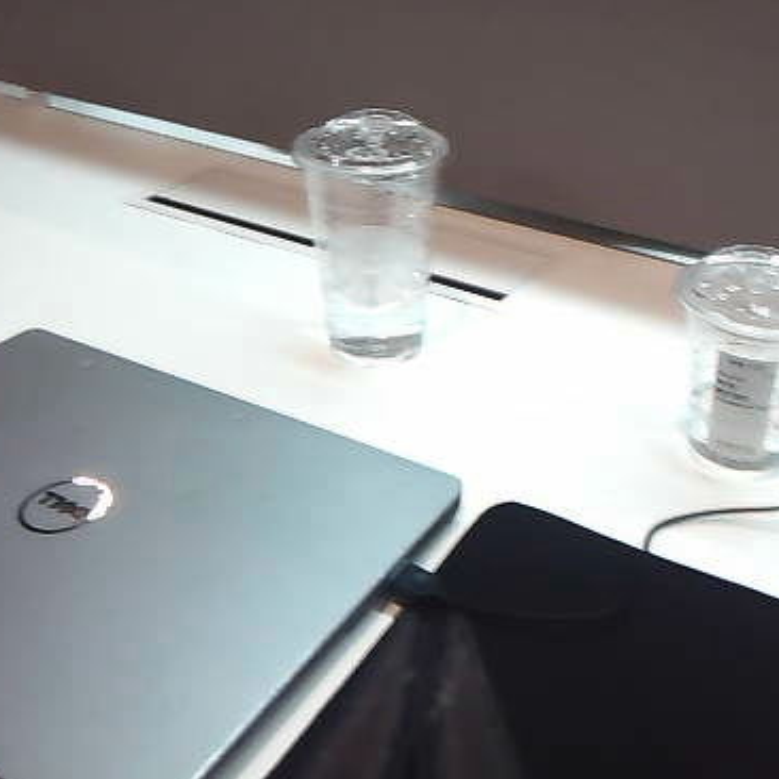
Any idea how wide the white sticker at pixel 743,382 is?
Roughly 0.028 metres.
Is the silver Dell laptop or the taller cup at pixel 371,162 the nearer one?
The silver Dell laptop.
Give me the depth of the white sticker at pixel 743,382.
Roughly 0.514 metres.
